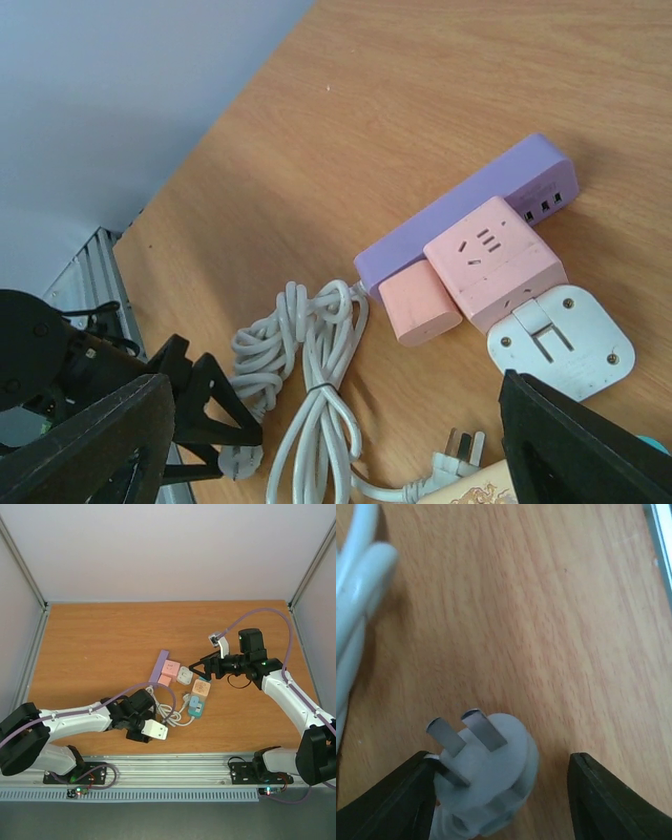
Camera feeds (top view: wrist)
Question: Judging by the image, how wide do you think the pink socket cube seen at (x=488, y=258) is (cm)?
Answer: About 5.9 cm

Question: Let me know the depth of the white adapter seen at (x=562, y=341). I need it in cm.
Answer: About 22.7 cm

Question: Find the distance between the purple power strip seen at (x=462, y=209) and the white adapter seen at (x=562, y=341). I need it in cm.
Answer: About 10.0 cm

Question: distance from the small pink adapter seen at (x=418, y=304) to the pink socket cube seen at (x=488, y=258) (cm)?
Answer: About 5.4 cm

